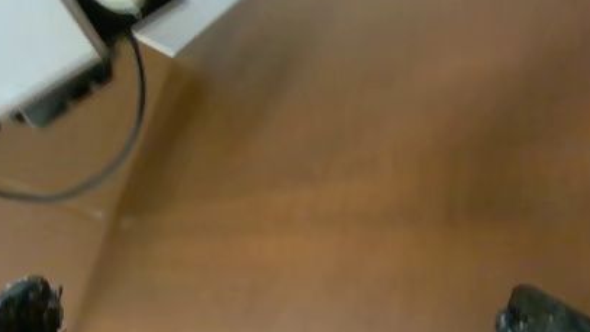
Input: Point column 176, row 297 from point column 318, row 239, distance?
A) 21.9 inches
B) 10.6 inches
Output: B
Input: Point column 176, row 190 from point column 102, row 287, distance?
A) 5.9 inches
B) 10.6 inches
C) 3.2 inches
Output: B
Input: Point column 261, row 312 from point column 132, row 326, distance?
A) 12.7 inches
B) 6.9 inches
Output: A
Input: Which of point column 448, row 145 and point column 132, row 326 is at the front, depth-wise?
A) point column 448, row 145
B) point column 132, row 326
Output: A
